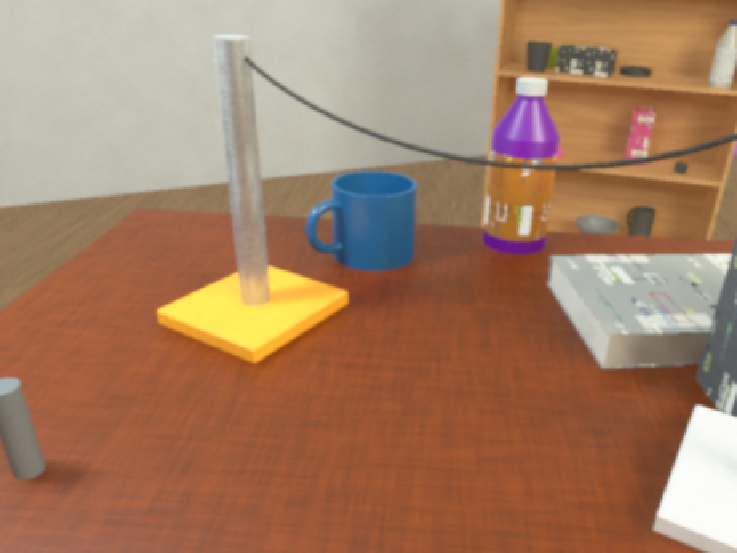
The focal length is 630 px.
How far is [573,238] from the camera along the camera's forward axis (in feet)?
2.363

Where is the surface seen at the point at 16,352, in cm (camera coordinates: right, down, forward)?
(-26.6, 5.9, 50.7)

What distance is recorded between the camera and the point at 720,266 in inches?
22.83

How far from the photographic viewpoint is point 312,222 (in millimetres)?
614

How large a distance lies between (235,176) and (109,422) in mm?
196

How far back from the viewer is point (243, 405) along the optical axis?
1.455ft

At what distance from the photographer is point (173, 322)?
529 millimetres

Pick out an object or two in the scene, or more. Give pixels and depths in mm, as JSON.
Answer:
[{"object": "cylinder", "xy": [15, 427], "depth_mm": 367}, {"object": "bottle", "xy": [515, 187], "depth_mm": 650}, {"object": "mug", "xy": [368, 221], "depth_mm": 617}]

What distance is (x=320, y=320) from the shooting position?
1.788ft

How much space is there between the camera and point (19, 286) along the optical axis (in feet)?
8.550

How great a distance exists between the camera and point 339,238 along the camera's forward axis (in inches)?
25.35

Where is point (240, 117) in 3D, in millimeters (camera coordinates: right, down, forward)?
(-91, -115, 475)
